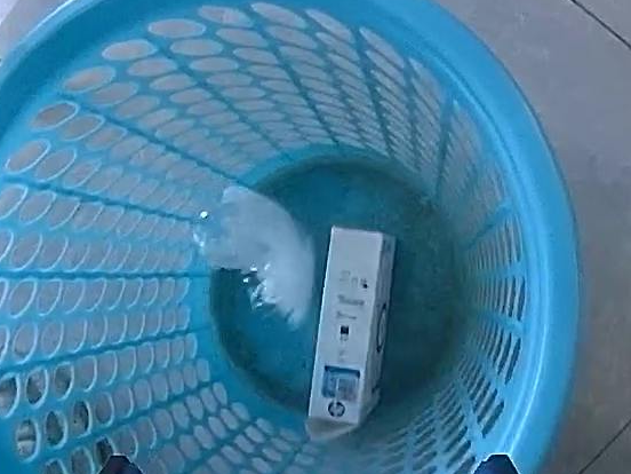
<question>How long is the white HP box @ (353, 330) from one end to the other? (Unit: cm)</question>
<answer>12.2</answer>
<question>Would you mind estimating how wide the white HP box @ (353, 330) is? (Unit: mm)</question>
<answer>41</answer>
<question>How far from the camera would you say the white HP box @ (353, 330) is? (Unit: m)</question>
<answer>0.412</answer>
